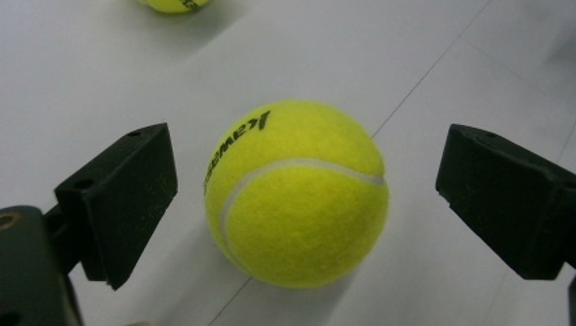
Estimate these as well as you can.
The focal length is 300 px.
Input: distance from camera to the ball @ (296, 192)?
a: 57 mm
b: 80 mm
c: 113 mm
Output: b
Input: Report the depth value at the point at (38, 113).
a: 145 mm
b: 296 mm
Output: a
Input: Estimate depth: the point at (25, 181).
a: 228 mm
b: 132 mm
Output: b
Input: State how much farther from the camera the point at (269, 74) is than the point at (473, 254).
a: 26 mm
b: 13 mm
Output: a
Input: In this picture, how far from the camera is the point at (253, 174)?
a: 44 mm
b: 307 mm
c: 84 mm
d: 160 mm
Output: c
